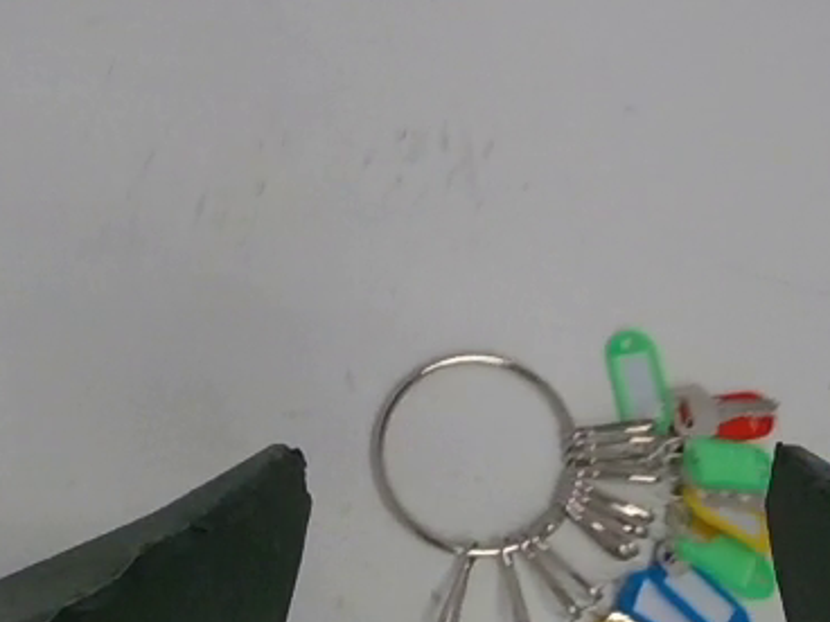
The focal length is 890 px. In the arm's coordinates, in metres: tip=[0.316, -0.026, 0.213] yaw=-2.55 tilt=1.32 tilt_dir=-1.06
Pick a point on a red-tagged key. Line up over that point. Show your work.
Red-tagged key: at (736, 418)
Where the gripper would land: (391, 620)
Offset right in the image ≈ 0.143 m
Offset up in the image ≈ 0.093 m
Image right, in the arm's axes = (cos(yaw), sin(yaw)) = (cos(-2.55), sin(-2.55)) = (-0.830, -0.558)
Image up, in the arm's axes = (-sin(yaw), cos(yaw)) = (0.558, -0.830)
Move = offset right × image right + offset up × image up = 0.143 × (-0.830, -0.558) + 0.093 × (0.558, -0.830) = (-0.067, -0.157) m
Goal = tip + move = (0.316, -0.026) + (-0.067, -0.157) = (0.249, -0.183) m
Length of the move = √((-0.067)² + (-0.157)²) = 0.171 m
Lined up to begin with (within 0.02 m)? 0.171 ≥ 0.02, so no
